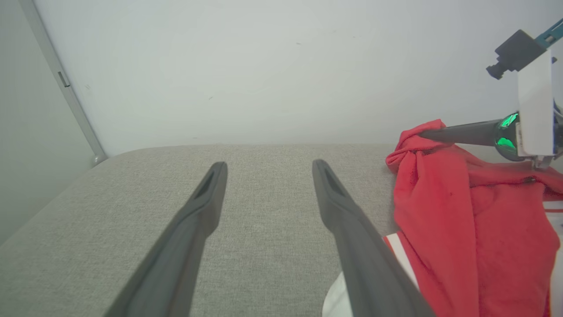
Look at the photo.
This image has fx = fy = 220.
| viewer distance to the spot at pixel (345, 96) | 0.516 meters |
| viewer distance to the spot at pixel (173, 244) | 0.062 meters |
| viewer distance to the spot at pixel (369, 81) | 0.496 meters |
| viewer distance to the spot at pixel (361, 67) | 0.481 meters |
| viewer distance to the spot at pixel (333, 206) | 0.079 meters |
